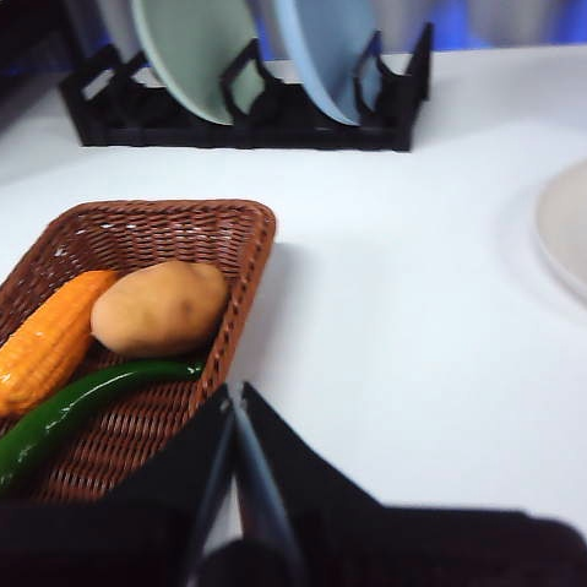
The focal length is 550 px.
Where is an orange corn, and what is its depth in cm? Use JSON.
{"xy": [43, 340], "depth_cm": 36.7}
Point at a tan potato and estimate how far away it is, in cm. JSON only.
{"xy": [158, 306], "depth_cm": 34.9}
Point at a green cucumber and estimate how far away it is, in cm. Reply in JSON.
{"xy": [66, 422], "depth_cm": 34.2}
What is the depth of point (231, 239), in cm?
43.3
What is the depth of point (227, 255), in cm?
43.8
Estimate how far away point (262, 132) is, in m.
0.600
